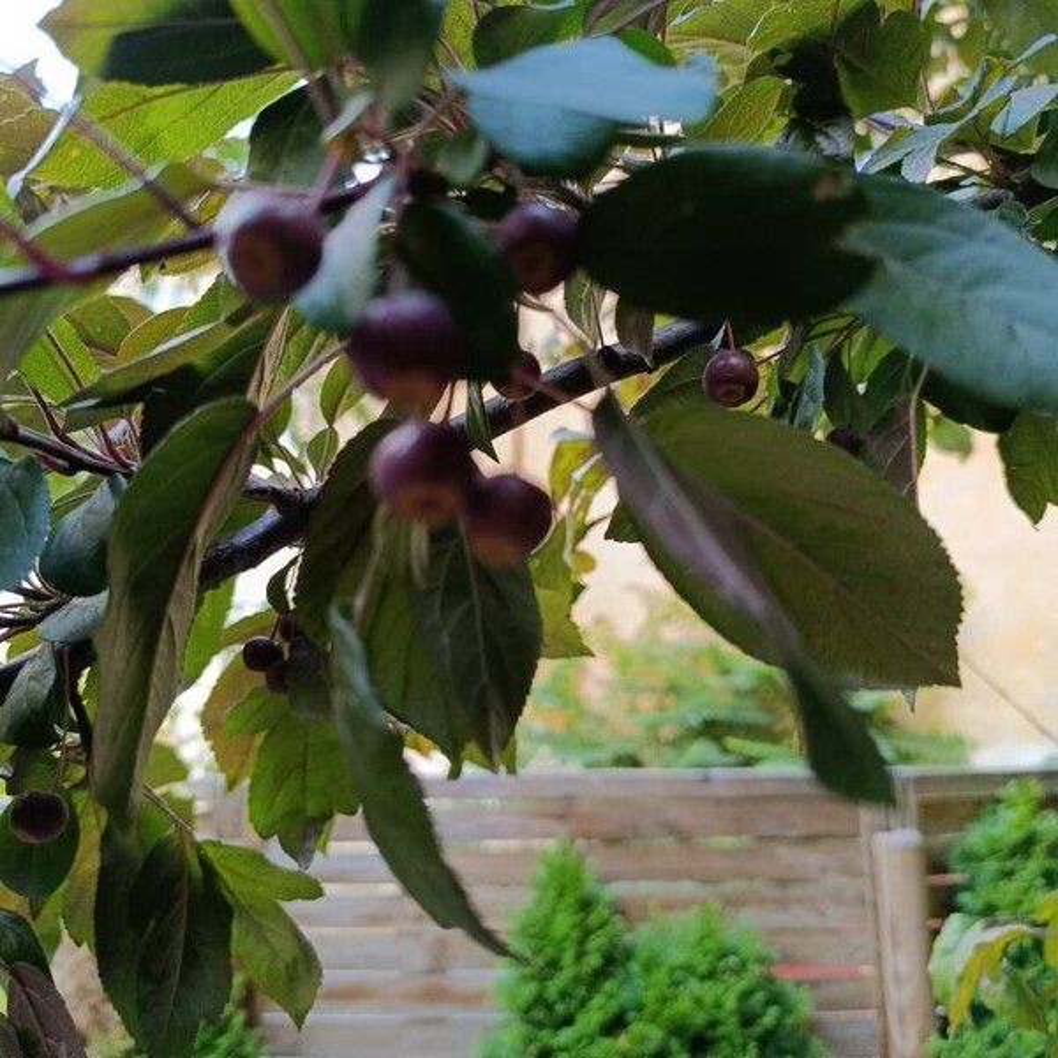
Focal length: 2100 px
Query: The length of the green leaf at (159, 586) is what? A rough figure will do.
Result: Around 8 cm.
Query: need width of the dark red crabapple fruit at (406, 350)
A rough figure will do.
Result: Around 2 cm.
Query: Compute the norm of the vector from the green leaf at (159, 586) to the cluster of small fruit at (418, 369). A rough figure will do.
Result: Around 11 cm.
